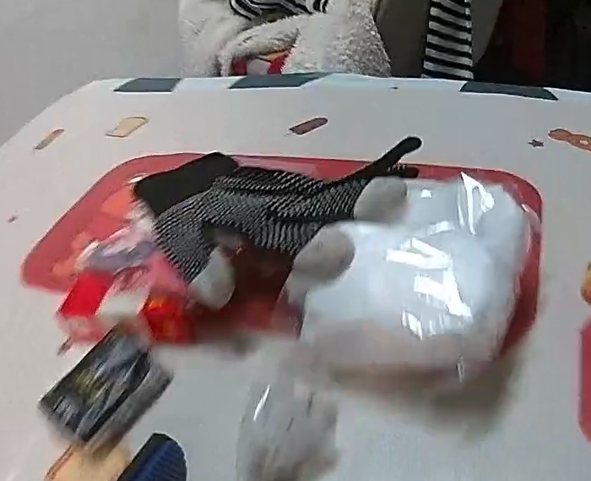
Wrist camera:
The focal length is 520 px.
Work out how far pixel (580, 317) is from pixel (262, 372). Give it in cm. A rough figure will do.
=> Best guess: 17 cm.
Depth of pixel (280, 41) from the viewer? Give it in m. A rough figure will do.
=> The depth is 0.83 m.
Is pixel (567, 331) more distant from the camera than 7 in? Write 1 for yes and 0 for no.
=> 1
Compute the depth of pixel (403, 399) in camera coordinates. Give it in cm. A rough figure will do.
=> It's roughly 23 cm from the lens.
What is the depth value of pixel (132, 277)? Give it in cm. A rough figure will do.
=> Somewhere near 30 cm.
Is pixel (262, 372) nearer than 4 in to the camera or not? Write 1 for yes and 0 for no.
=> 0
